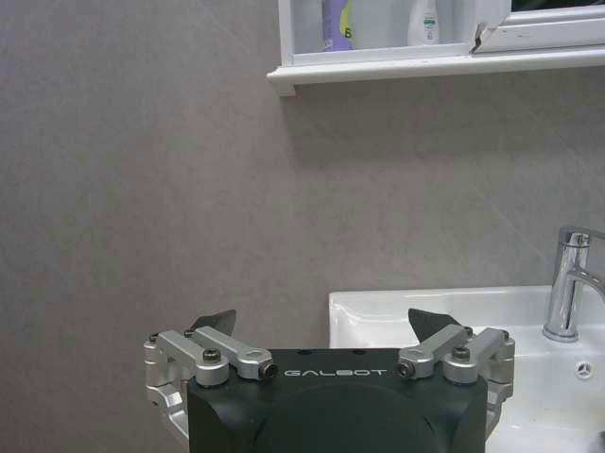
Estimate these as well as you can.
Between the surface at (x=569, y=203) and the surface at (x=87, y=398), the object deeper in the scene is the surface at (x=87, y=398).
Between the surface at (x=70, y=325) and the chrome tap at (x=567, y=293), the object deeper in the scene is the surface at (x=70, y=325).
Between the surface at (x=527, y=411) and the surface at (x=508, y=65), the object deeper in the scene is the surface at (x=527, y=411).
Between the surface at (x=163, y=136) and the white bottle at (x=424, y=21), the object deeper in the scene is the surface at (x=163, y=136).
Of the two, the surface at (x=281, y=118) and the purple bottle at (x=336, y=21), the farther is the surface at (x=281, y=118).
